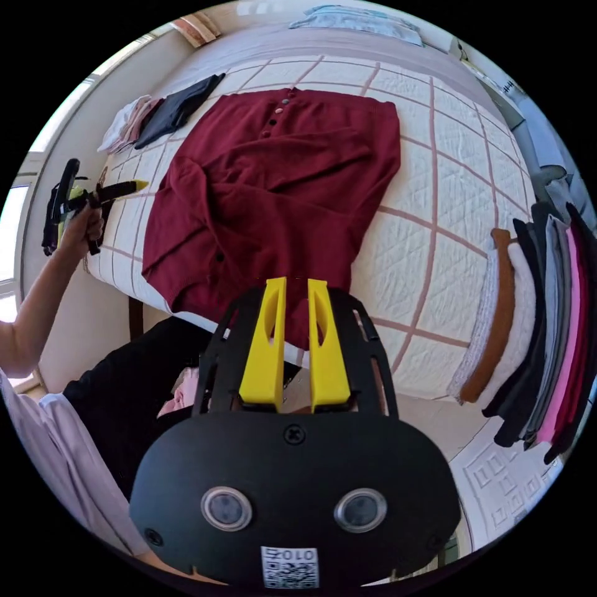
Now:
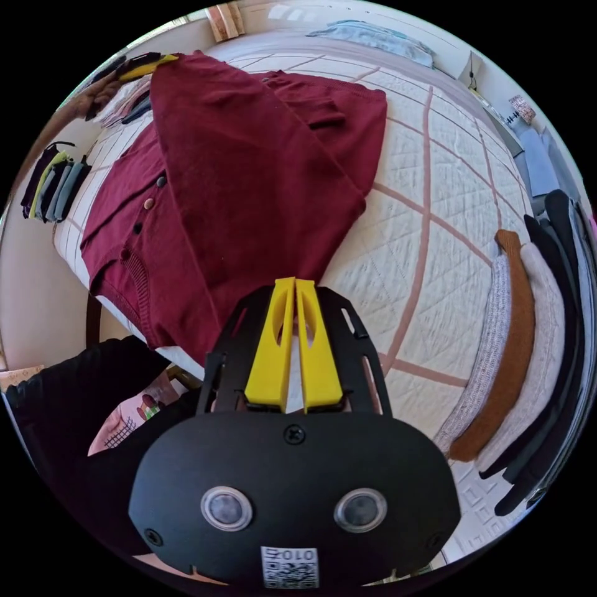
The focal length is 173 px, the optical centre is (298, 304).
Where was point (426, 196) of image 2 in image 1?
[434, 213]
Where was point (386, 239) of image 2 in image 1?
[406, 252]
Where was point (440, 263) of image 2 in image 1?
[443, 263]
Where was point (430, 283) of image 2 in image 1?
[436, 279]
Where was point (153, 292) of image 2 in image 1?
hidden
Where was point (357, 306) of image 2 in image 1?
[390, 298]
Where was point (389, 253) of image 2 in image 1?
[408, 262]
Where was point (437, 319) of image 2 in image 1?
[442, 302]
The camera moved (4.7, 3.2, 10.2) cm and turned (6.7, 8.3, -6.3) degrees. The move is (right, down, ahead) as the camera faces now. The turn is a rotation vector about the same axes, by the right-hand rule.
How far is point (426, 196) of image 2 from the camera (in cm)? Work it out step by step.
In image 1: (434, 213)
Lens distortion: too large to triangulate
Depth by eye ≈ 15.1 cm
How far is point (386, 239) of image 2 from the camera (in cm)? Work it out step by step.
In image 1: (406, 252)
Lens distortion: too large to triangulate
Depth by eye ≈ 15.4 cm
